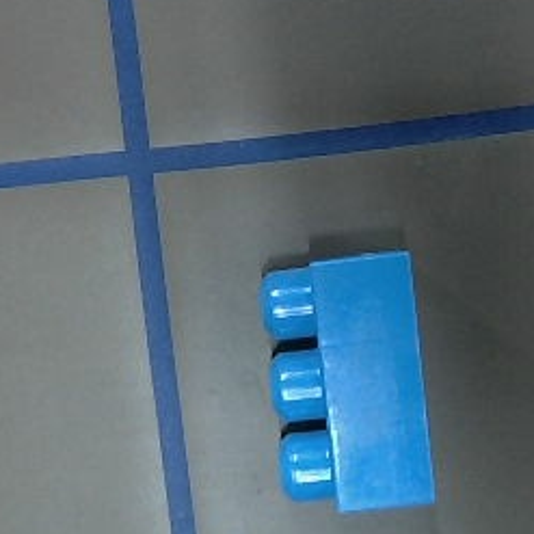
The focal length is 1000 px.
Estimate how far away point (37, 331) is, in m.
0.405
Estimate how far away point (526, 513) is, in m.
0.409
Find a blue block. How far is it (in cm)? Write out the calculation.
Location: (351, 388)
Opposite edges: (334, 260), (360, 509)
Size in the image = √((360 − 334)² + (509 − 260)²) = 250 px
Physical size ≈ 9.4 cm
Distance = focal length × physical size ÷ size in the image = 1000 × 9.4 ÷ 250 = 37.6 cm
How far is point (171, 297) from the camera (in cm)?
40.4
